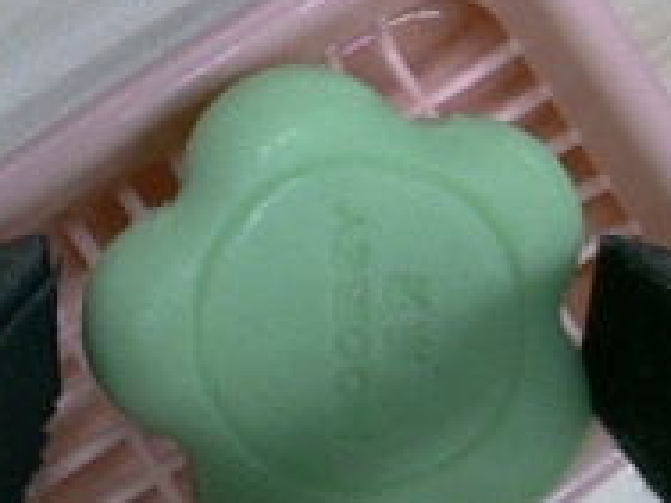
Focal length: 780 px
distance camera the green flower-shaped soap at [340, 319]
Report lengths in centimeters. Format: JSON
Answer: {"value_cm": 9.1}
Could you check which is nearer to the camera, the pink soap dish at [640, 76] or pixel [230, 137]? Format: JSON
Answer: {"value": "pixel [230, 137]"}
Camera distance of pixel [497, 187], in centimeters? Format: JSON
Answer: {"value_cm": 9.3}
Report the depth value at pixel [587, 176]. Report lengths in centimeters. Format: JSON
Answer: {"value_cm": 13.3}
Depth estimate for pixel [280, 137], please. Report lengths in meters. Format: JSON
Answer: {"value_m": 0.091}
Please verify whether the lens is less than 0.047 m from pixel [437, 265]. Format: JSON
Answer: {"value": false}
